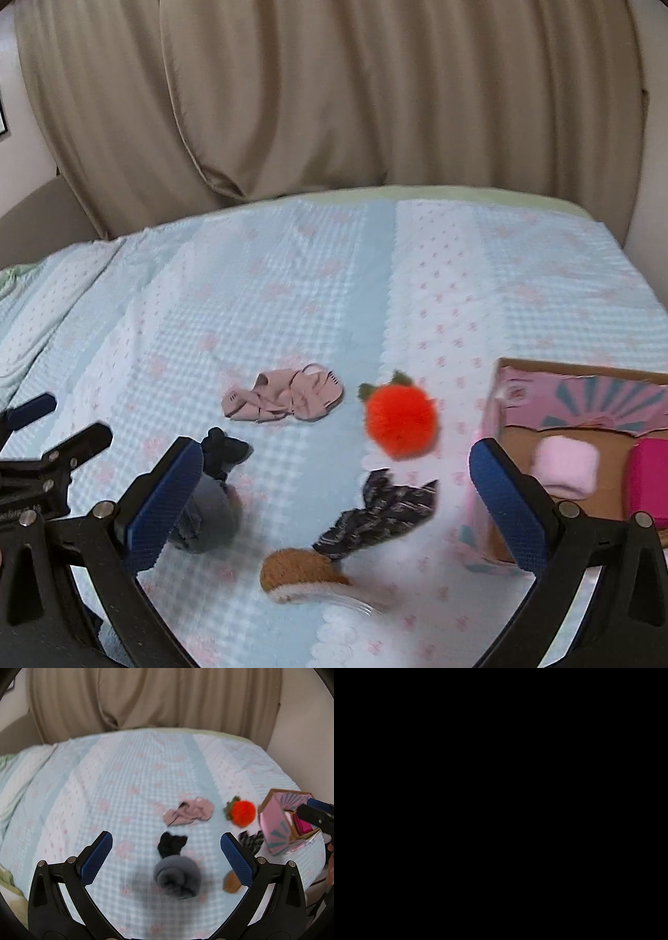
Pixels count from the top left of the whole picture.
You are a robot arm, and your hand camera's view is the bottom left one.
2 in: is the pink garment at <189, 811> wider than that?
yes
